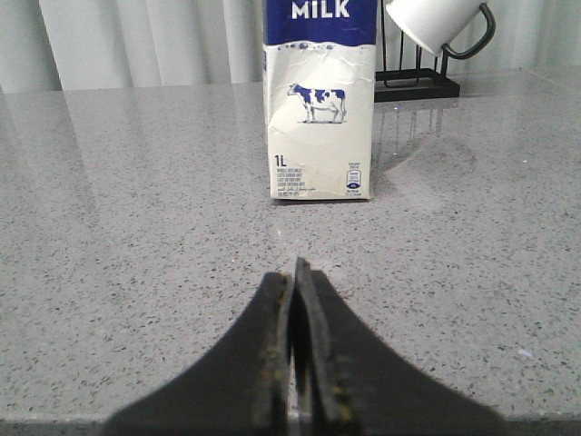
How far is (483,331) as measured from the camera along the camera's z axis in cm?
20.7

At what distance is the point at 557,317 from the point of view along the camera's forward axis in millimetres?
212

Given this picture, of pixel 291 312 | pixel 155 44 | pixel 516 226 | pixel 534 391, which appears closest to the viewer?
pixel 291 312

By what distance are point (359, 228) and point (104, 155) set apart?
29.1 centimetres

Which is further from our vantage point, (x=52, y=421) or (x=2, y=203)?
(x=2, y=203)

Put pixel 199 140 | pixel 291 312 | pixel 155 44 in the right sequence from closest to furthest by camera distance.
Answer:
pixel 291 312, pixel 199 140, pixel 155 44

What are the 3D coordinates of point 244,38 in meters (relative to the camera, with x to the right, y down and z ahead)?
(-0.075, -0.255, 0.715)

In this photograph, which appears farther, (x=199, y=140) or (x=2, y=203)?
(x=199, y=140)

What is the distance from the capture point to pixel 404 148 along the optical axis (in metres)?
0.426

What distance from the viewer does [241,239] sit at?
29.2 centimetres

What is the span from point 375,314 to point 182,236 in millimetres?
143

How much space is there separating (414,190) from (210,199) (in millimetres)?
159

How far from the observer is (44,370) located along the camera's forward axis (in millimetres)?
201

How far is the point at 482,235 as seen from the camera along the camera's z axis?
0.280m

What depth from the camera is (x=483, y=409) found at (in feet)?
0.198

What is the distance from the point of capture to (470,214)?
30.4 cm

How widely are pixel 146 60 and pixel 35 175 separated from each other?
38.4 centimetres

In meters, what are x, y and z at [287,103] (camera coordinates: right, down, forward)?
(-0.003, -0.063, 0.297)

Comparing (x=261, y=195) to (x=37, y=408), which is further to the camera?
(x=261, y=195)

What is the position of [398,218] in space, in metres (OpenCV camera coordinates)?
(0.074, 0.014, 0.306)

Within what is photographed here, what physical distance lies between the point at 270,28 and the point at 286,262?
14.5 centimetres

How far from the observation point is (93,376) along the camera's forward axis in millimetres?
196

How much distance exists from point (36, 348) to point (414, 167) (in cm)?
30.0
